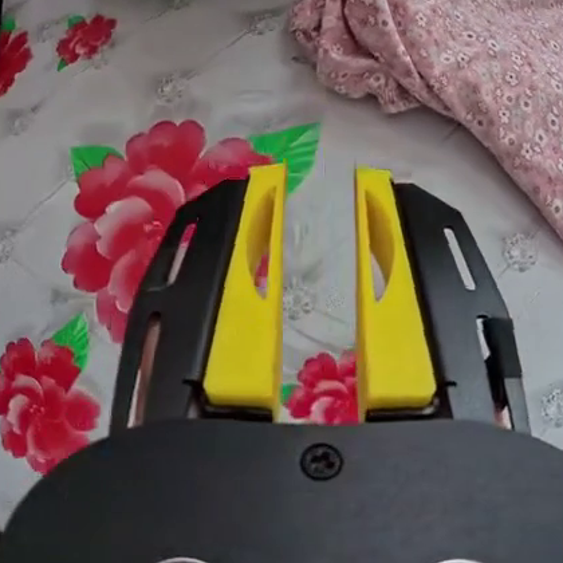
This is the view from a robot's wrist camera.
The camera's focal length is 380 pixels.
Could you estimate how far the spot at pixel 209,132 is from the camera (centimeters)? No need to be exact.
approx. 33 cm
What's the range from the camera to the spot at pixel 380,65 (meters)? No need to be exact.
approx. 0.29 m
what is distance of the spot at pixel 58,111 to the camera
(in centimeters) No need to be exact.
approx. 36 cm
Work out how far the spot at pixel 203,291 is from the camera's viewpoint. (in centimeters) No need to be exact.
approx. 9 cm
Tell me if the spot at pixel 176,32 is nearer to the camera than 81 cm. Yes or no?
yes
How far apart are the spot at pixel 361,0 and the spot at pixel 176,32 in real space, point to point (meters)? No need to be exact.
approx. 0.22 m
